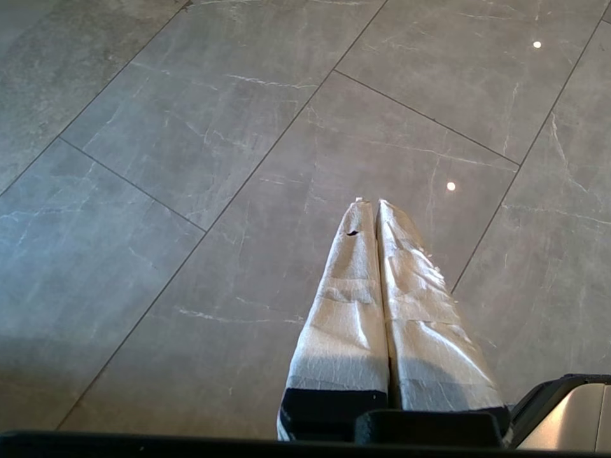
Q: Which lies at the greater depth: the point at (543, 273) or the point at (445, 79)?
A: the point at (445, 79)
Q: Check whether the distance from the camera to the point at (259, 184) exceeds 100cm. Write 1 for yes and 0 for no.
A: 0
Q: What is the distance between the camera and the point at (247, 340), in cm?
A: around 67.7cm
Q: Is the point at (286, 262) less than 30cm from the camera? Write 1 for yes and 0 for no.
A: 0
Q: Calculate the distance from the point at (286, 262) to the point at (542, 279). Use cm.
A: around 43.5cm
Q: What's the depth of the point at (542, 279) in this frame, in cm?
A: around 66.8cm
